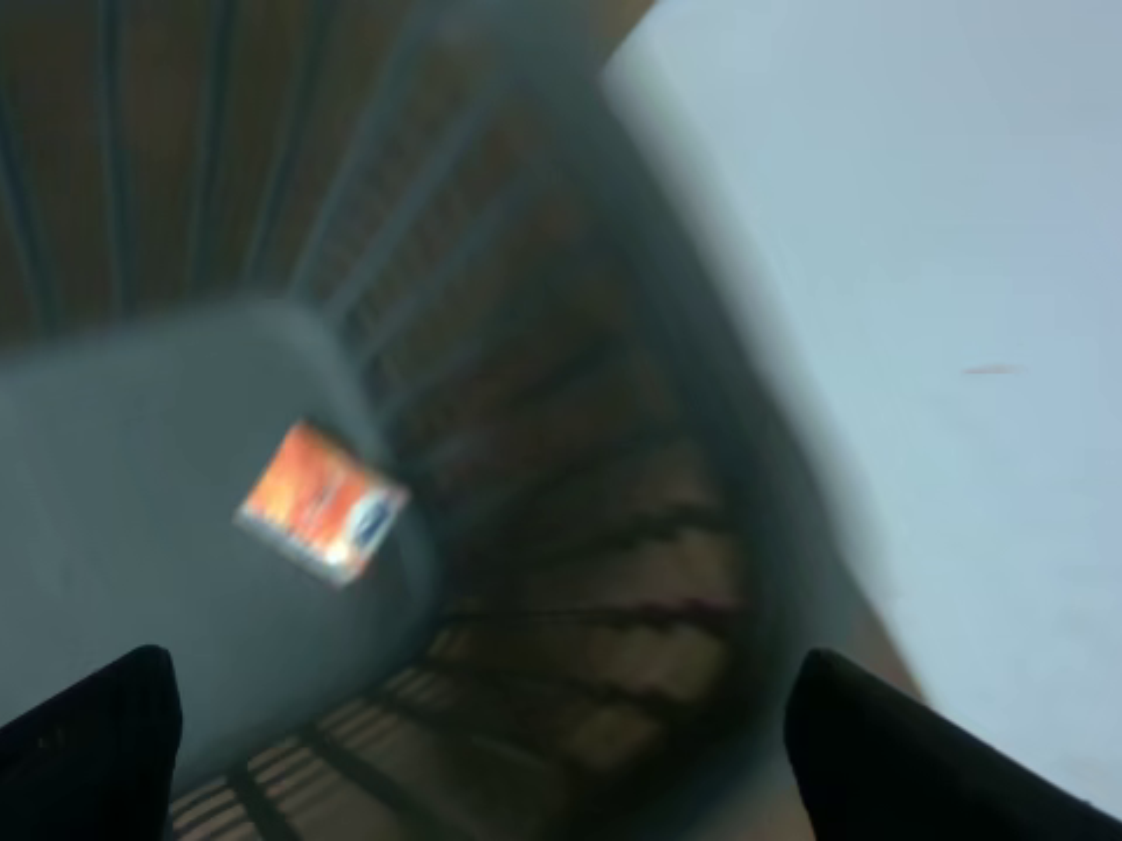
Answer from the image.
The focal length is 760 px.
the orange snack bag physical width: 7 cm
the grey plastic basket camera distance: 27 cm
